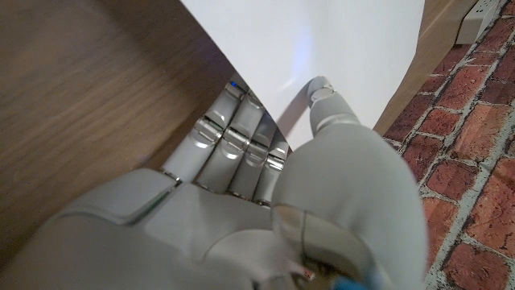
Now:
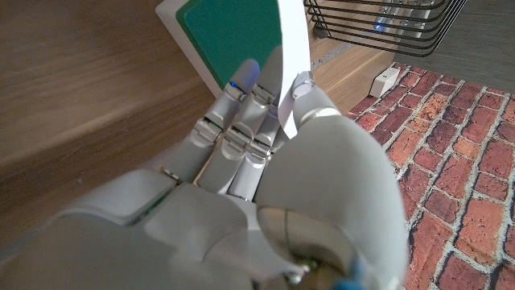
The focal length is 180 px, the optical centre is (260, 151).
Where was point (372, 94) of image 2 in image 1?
[460, 42]
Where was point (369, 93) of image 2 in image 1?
[456, 42]
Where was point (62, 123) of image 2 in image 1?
[120, 170]
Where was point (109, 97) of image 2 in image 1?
[166, 123]
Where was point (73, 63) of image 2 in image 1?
[118, 86]
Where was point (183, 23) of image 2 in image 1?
out of view
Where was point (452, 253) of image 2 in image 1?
out of view
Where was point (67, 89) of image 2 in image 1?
[118, 125]
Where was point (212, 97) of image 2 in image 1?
hidden
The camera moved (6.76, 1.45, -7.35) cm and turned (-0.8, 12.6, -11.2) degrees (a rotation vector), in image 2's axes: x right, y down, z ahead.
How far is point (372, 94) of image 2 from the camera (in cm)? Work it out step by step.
Same point in image 1: (460, 42)
Lens distortion: small, but non-square pixels can throw off triangulation
Depth by eye ~ 78.4 cm
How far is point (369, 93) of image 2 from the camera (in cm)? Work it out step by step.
Same point in image 1: (456, 42)
Lens distortion: small, but non-square pixels can throw off triangulation
Depth by eye ~ 78.8 cm
